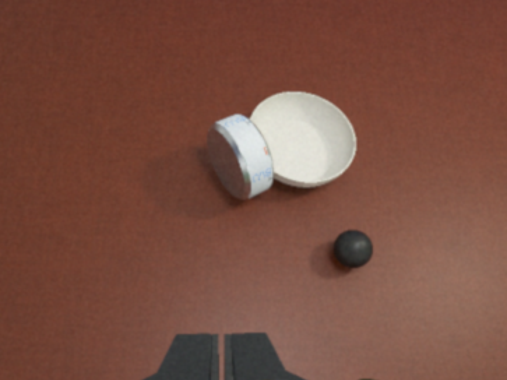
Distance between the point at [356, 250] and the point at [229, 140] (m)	0.165 m
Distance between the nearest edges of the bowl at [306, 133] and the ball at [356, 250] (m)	0.056 m
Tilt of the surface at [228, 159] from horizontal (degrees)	90°
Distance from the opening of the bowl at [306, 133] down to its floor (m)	0.030 m
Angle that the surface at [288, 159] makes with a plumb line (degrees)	90°
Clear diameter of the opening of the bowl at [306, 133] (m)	0.119 m
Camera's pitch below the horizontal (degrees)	60°
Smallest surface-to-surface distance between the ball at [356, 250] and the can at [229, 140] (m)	0.087 m
